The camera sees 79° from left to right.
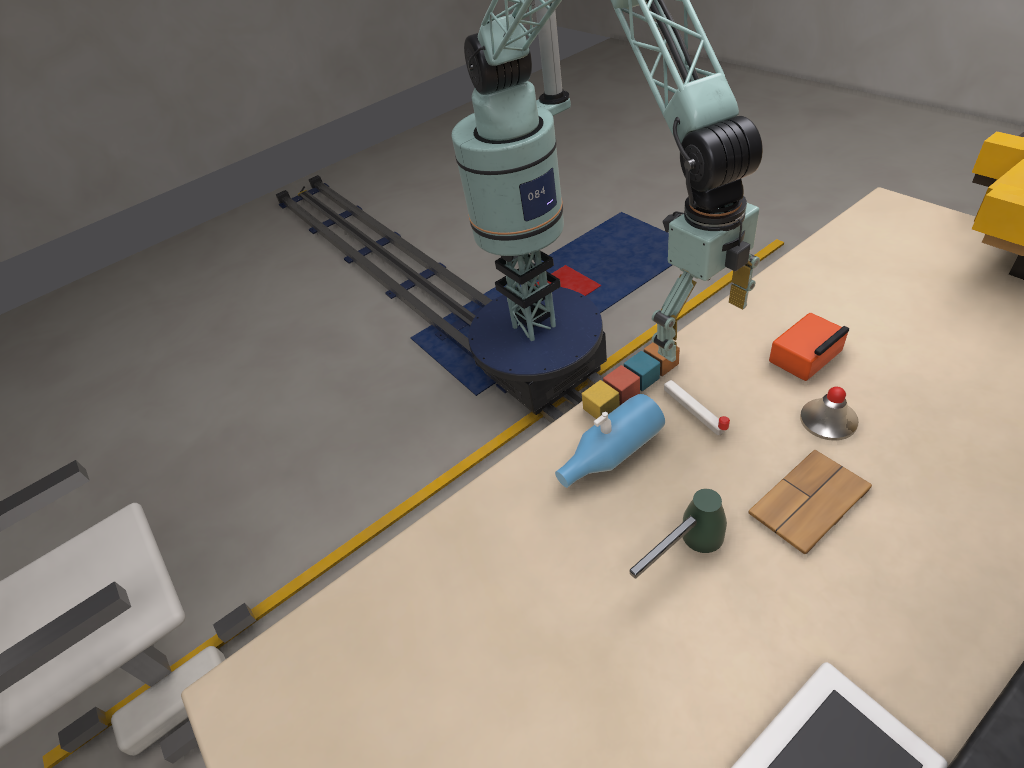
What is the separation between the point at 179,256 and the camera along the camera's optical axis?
356.8cm

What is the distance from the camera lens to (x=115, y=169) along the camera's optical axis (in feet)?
13.062

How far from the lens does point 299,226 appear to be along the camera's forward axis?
3.605 m

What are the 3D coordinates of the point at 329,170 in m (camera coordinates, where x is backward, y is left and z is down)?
(-4.077, 1.196, -1.399)

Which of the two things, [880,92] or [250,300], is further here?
[880,92]

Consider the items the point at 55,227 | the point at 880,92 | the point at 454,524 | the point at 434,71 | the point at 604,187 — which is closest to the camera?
the point at 454,524

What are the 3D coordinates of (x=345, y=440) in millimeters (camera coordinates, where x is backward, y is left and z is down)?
(-2370, 634, 215)

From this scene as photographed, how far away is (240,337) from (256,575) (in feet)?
4.348

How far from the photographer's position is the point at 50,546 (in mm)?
2222

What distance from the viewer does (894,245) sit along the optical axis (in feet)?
4.997

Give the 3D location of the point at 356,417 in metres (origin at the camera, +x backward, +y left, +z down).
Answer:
(-2.447, 0.612, 0.132)

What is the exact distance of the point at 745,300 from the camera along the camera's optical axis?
1133mm

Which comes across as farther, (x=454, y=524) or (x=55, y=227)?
(x=55, y=227)

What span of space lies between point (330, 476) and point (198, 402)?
82.5 centimetres

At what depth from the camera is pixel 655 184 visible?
334.4 centimetres

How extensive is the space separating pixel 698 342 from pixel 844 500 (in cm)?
46.6

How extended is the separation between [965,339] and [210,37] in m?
4.429

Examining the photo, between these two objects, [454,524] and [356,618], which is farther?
[454,524]

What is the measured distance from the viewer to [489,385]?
245.0 centimetres

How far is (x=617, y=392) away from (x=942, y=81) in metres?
3.443

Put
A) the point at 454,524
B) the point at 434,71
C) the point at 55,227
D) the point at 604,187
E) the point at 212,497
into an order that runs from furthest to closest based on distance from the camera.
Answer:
1. the point at 434,71
2. the point at 55,227
3. the point at 604,187
4. the point at 212,497
5. the point at 454,524

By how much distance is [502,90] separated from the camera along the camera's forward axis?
161.8cm

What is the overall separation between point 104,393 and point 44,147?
1966 millimetres
